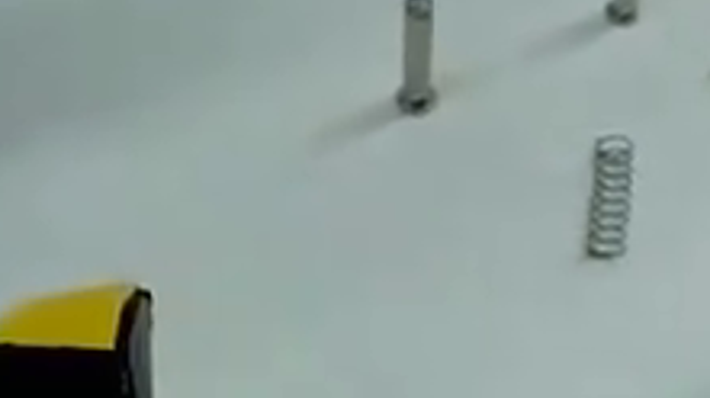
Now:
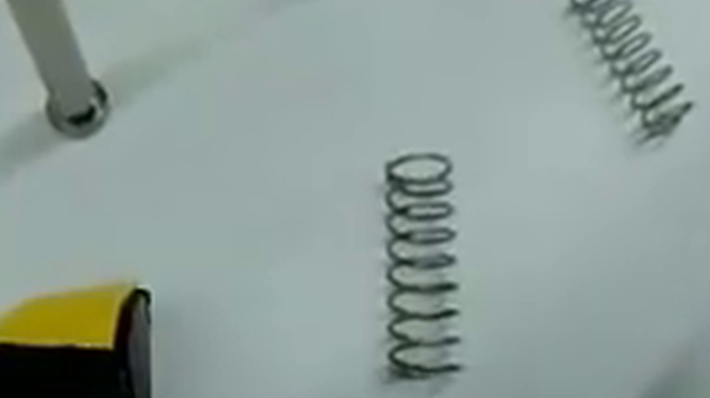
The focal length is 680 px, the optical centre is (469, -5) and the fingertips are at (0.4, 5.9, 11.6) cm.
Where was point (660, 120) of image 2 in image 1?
out of view
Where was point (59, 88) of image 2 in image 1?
[412, 81]
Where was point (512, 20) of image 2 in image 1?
[679, 77]
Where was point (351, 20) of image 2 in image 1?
[581, 67]
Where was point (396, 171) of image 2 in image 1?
[602, 147]
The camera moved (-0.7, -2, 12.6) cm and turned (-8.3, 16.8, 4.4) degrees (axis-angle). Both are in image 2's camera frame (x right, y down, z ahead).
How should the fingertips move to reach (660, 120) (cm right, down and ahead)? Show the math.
In image 1: out of view, so can't triangulate
Estimated depth: about 18.6 cm
Right of the camera: about 5.4 cm
Down from the camera: about 3.6 cm
Offset = (right, down, depth) - fingertips = (5.4, 3.6, 18.6) - (0.4, 5.9, 11.6) = (5.0, -2.3, 7.0) cm
Would closing now pinch that exact spot? no
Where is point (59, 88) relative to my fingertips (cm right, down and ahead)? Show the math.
In image 1: (412, 81)
Lens distortion: too large to triangulate
Estimated depth: about 13.3 cm
Right of the camera: about -9.3 cm
Down from the camera: about 2.1 cm
Offset = (right, down, depth) - fingertips = (-9.3, 2.1, 13.3) - (0.4, 5.9, 11.6) = (-9.7, -3.8, 1.7) cm
Would closing now pinch that exact spot? no
